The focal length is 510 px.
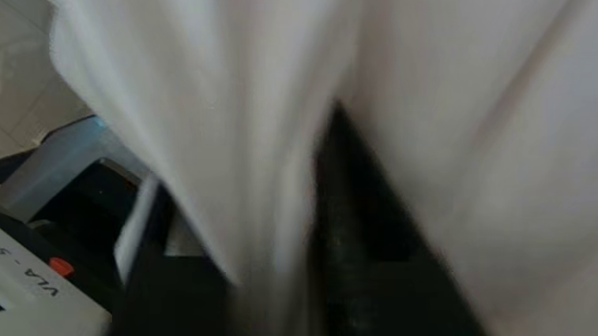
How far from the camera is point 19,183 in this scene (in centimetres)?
65.8

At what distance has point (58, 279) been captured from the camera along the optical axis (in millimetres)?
378

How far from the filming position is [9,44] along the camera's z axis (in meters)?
0.95

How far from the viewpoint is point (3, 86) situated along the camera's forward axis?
0.95 metres

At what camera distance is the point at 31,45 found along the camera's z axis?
0.95m

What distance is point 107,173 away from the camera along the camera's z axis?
63.4cm

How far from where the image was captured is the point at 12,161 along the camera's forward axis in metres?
0.68
